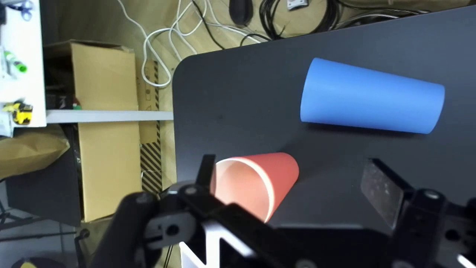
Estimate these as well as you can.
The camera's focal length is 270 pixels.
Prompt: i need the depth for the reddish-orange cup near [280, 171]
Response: 35.0 cm

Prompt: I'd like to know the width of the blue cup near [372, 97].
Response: 7.1 cm

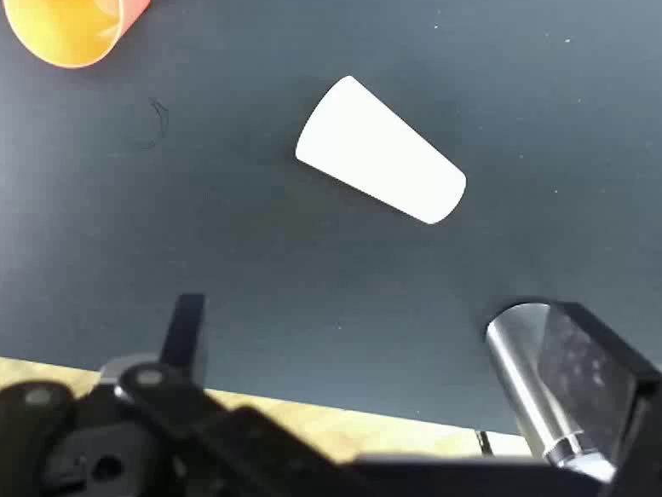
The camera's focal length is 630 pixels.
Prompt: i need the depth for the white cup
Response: 61.8 cm

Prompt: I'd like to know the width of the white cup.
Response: 8.0 cm

